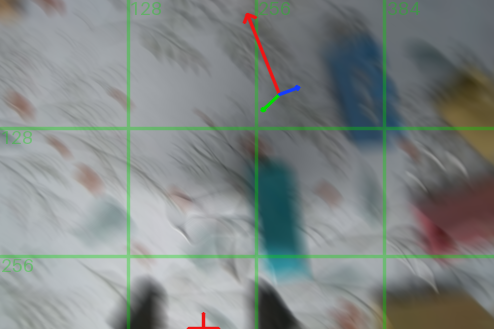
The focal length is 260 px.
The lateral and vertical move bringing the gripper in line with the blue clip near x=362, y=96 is 7.9 cm right and 4.8 cm up.
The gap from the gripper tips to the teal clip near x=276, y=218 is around 4.8 cm.
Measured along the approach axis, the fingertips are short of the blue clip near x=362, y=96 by 7.3 cm.
